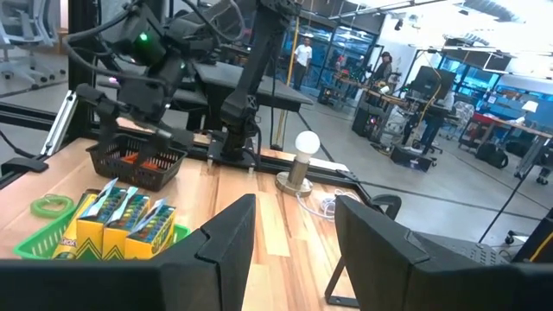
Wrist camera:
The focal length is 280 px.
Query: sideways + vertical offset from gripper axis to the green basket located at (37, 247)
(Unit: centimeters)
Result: 27.8 cm to the left, 14.9 cm down
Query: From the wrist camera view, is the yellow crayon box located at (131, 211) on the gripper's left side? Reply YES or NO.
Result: YES
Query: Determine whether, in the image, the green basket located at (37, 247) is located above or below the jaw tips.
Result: below
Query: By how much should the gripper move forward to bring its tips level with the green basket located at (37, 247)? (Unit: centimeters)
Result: 16.0 cm
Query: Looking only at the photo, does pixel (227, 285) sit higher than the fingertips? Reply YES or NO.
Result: NO
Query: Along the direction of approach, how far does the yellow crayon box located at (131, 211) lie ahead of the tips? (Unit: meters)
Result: 0.182 m
